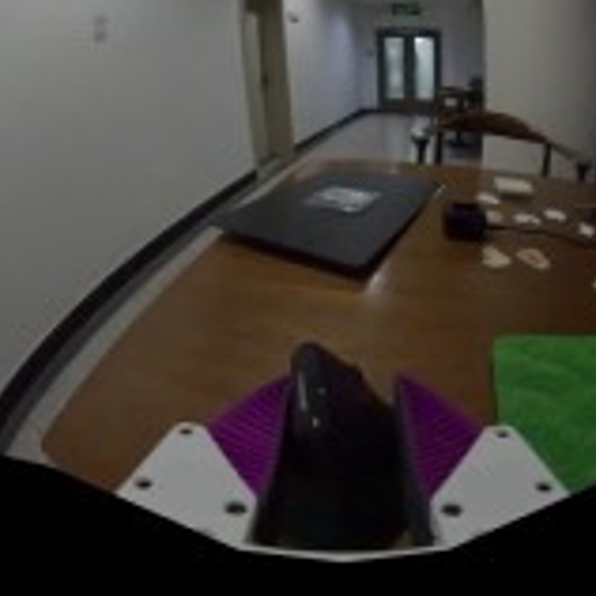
- Would point (480,326) be more than 0.4 metres from the camera in this shot?
= No.
- Point (273,145) is how far from point (88,247)? Answer in m. No need to be exact.
= 2.6
- Would you say point (556,122) or point (511,164) is farther from the camera?
= point (511,164)
